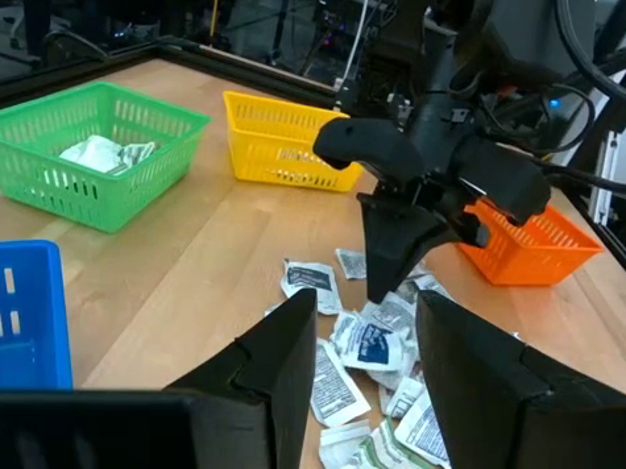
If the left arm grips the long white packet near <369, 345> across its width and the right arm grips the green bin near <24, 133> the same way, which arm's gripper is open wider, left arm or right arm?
right arm
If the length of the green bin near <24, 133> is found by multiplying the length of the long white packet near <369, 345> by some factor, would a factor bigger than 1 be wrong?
no
